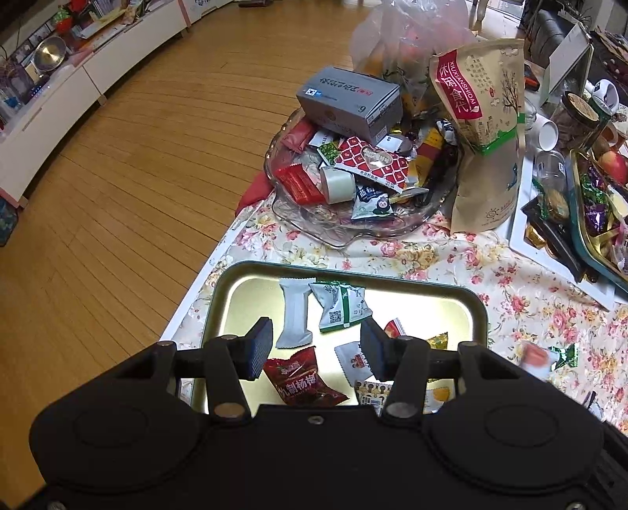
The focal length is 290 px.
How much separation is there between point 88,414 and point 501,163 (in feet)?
1.23

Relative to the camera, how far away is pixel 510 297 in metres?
0.31

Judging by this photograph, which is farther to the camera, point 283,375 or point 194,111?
point 194,111

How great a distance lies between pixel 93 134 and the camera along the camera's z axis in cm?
101.4

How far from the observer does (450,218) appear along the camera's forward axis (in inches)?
13.29

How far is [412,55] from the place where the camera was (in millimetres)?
261

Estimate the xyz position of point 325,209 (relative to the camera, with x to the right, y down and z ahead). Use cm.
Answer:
(1.0, -5.6, 35.2)

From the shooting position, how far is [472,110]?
22.6 cm

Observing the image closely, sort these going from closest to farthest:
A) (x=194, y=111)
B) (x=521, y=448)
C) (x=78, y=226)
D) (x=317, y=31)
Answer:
(x=521, y=448) < (x=78, y=226) < (x=194, y=111) < (x=317, y=31)

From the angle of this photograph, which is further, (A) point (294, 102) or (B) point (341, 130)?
(A) point (294, 102)

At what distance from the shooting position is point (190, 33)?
4.446 ft

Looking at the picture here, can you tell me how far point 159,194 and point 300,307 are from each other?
0.72 meters

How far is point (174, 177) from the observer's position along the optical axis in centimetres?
81.8

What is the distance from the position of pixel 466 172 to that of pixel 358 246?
148 millimetres

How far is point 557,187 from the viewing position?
0.32m

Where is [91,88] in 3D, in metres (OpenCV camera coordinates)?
(-1.173, -0.866, 0.987)

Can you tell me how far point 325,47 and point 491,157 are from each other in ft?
3.80

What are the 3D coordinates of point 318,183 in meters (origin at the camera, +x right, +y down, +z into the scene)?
(0.002, -0.095, 0.382)

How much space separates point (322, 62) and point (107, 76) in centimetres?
115.3

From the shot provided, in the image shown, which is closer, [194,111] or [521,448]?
[521,448]

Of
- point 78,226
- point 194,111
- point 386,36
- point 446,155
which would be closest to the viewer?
point 386,36

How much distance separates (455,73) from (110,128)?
1397 mm

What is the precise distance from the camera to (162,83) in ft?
3.59
